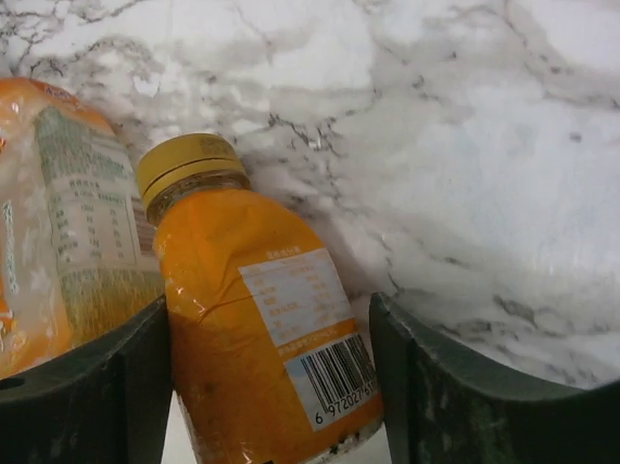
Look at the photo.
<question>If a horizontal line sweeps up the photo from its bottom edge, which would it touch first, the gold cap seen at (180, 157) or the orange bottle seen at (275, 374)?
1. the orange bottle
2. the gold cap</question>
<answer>1</answer>
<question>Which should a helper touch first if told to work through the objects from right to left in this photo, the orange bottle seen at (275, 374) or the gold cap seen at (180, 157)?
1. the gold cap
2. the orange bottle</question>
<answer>2</answer>
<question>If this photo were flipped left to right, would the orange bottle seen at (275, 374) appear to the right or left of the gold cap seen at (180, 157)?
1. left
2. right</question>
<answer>1</answer>
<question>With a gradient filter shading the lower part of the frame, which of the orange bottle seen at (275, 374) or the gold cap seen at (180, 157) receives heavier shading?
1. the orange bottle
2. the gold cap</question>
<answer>1</answer>
